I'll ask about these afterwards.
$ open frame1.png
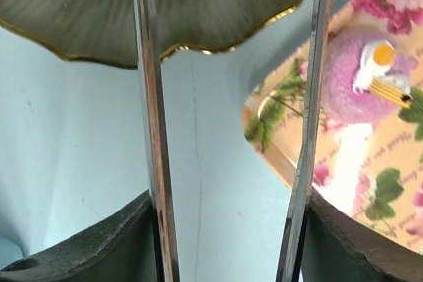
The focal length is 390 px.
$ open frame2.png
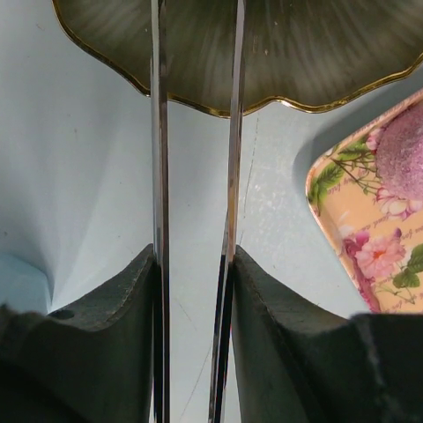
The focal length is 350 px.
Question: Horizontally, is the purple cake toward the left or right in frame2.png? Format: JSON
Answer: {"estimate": "right"}

